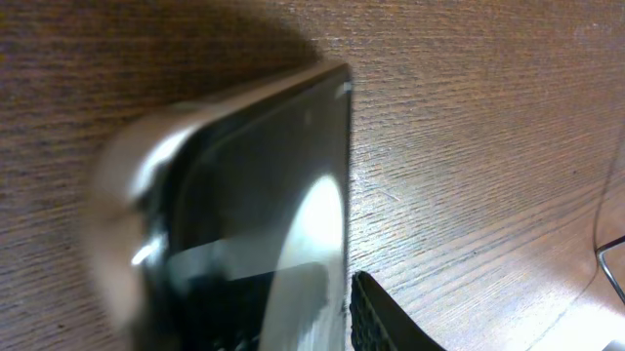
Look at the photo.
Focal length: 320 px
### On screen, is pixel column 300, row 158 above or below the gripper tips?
above

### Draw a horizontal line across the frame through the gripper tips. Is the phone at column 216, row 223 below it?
no

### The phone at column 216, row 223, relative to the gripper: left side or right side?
left

